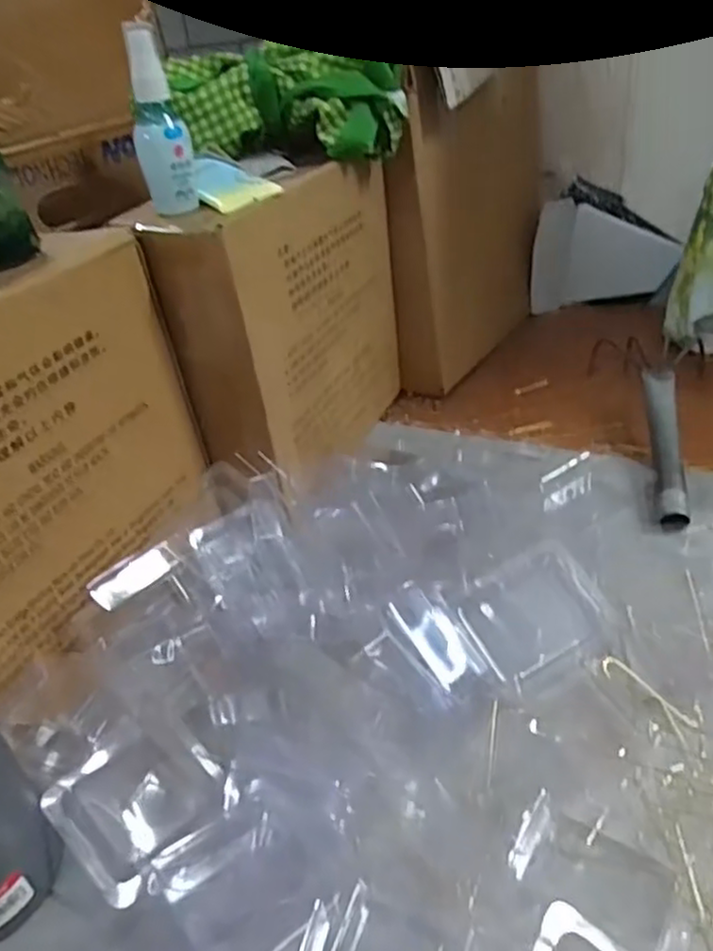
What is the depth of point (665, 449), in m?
0.622
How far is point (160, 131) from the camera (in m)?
0.479
